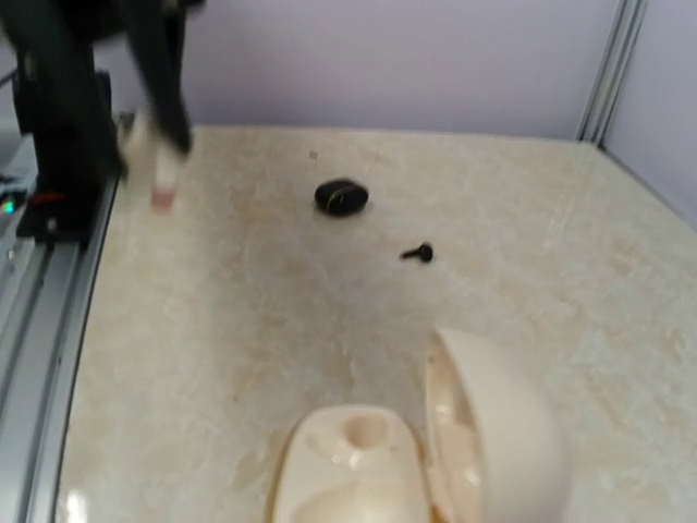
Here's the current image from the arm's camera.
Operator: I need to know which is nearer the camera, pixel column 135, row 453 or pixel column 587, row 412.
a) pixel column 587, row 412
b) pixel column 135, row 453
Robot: b
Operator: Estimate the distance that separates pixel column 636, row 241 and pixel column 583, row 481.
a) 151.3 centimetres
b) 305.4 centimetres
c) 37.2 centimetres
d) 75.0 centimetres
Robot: c
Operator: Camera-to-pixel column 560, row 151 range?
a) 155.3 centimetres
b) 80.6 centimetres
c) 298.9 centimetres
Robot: b
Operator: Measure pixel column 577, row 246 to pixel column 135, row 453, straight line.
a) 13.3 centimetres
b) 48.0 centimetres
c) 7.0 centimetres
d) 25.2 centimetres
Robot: b
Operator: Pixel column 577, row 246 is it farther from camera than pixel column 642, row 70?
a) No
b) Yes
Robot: a
